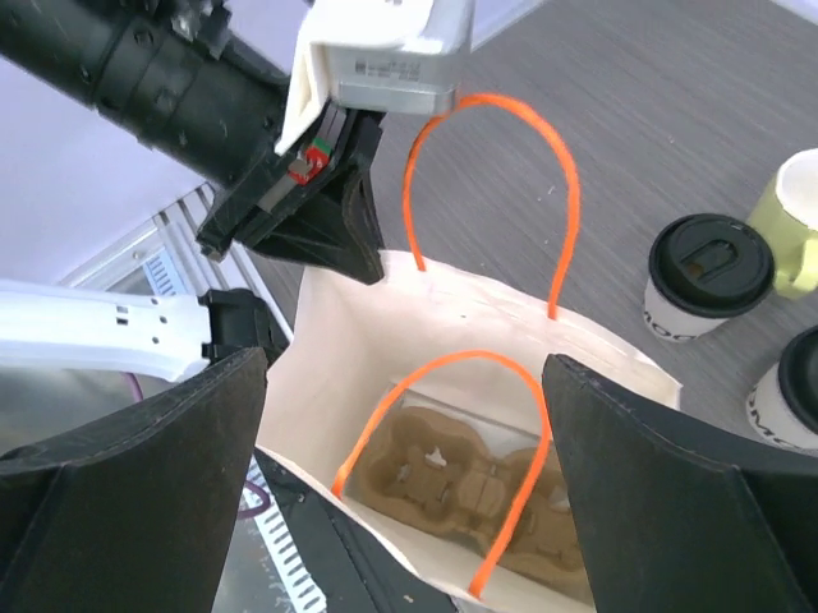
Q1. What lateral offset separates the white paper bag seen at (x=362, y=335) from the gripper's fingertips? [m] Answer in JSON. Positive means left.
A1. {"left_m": 0.032}

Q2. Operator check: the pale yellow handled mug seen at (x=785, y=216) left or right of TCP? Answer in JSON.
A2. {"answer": "right"}

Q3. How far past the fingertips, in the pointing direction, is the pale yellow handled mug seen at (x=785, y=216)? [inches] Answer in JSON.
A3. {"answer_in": 8.8}

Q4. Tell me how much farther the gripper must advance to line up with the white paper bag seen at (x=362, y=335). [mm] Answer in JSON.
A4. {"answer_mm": 130}

